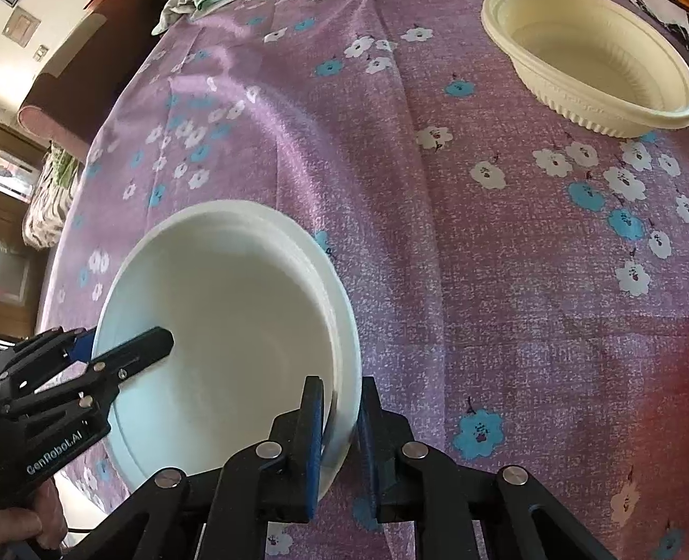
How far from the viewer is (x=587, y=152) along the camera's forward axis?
139mm

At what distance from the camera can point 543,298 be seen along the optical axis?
131 mm

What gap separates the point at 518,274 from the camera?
13.7 centimetres

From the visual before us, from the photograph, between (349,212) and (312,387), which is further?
(349,212)

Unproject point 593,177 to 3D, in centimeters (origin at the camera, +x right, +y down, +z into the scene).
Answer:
(13.6, -5.8, 13.5)

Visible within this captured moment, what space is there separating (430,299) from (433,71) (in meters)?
0.161

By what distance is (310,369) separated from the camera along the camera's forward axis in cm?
15.1

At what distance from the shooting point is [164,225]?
5.70 inches

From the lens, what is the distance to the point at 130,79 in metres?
1.041

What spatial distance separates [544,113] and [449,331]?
0.146 meters

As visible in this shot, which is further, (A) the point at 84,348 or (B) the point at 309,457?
(A) the point at 84,348

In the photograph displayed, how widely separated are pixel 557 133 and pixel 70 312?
1.473ft

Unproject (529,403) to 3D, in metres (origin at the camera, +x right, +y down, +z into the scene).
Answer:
(0.081, 0.052, 0.120)

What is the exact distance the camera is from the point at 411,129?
0.578 feet

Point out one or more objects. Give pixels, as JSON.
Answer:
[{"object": "cream ribbed bowl", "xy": [591, 59]}]

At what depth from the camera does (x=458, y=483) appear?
0.202ft

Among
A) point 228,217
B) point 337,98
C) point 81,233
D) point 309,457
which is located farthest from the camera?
point 81,233

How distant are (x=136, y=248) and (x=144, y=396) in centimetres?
8.3
